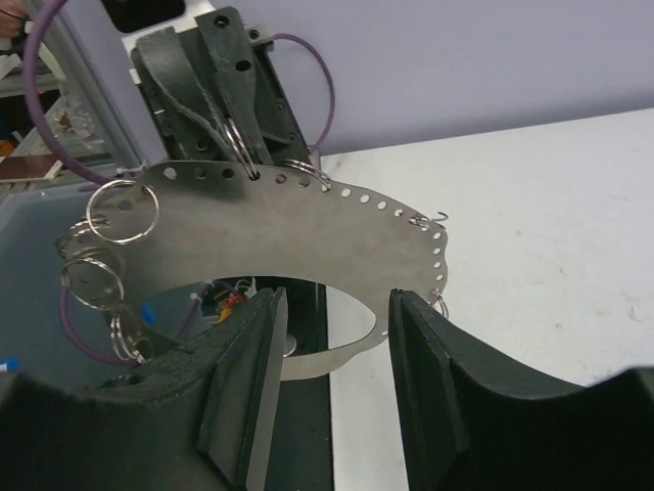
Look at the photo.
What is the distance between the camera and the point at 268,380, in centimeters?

11.9 cm.

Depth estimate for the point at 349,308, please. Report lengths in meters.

0.501 m.

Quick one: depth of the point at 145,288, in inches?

6.7 in.

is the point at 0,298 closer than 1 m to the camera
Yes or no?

Yes.

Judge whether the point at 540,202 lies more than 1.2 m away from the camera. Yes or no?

No.

